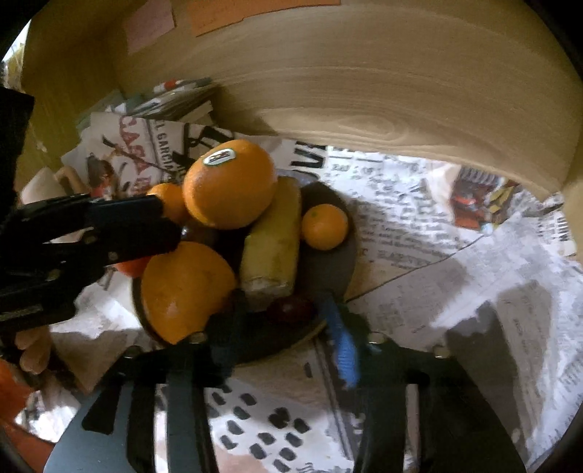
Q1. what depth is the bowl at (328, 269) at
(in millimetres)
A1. 151 millimetres

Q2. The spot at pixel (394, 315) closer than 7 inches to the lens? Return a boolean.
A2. true

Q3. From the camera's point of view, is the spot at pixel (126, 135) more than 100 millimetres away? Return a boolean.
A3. true

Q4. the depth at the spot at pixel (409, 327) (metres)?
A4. 0.124 metres

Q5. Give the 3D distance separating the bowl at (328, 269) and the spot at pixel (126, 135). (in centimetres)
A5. 29.0 centimetres

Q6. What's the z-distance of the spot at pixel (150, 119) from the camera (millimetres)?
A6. 203 millimetres

